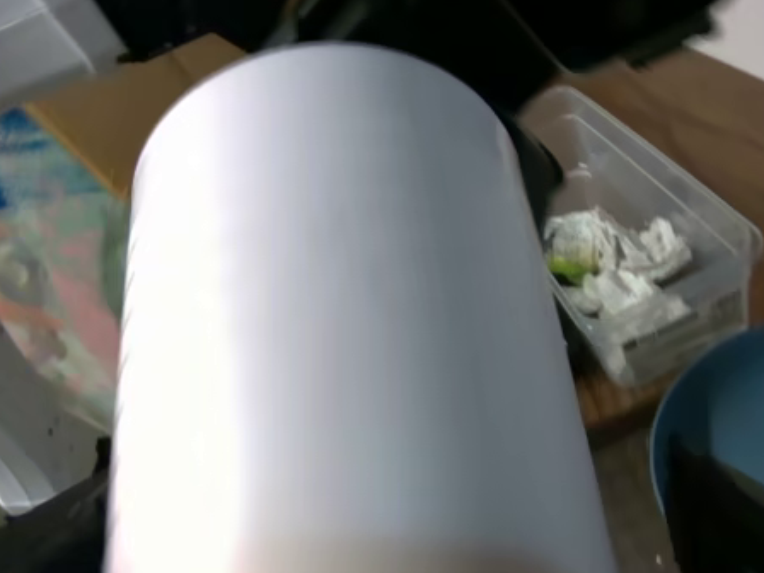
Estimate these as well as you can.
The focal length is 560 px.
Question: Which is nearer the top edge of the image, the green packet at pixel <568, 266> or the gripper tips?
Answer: the green packet at pixel <568, 266>

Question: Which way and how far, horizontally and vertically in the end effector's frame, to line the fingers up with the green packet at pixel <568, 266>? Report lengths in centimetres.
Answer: 15cm right; 11cm down

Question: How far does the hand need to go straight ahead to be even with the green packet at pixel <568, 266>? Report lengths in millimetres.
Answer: 400mm

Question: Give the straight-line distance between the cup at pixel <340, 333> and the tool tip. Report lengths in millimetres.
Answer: 42mm

